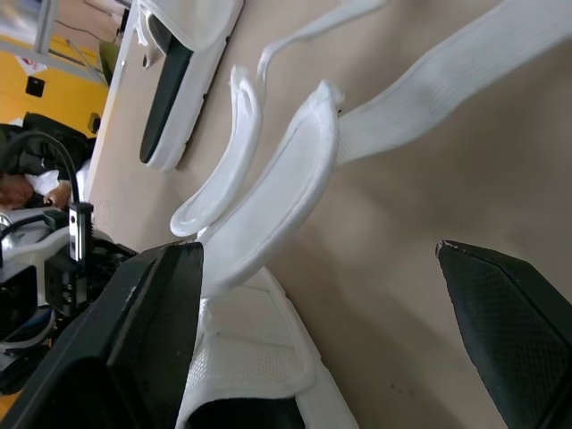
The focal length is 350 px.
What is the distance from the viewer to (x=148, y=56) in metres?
0.506

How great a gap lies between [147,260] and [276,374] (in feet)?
0.215

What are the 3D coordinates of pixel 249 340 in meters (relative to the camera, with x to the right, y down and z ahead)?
(-0.014, 0.046, 0.126)

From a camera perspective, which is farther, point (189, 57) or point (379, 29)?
point (189, 57)

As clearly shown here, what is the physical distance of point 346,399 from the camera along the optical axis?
125 millimetres

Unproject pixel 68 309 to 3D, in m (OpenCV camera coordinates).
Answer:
(-0.153, 0.066, 0.236)

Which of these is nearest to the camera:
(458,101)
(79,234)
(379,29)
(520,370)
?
(520,370)

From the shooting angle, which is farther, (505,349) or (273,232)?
(273,232)

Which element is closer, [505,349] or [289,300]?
[505,349]

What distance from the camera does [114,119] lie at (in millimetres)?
619

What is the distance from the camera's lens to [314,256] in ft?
0.505

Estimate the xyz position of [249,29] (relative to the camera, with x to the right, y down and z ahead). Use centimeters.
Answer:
(-2.9, -14.0, 25.8)

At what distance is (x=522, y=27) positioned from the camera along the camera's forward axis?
0.095 m

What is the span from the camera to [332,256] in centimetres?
14.5

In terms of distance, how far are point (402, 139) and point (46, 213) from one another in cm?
27.8

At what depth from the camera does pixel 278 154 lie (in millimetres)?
126

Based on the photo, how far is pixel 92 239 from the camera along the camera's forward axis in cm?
24.7

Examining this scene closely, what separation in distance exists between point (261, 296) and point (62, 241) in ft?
0.593

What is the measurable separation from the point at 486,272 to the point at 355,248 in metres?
0.062

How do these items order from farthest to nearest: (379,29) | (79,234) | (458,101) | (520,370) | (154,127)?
(154,127) > (79,234) > (379,29) > (458,101) > (520,370)

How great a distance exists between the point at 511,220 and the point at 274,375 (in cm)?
8.8

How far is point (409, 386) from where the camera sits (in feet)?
0.354

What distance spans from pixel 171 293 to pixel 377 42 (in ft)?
0.427
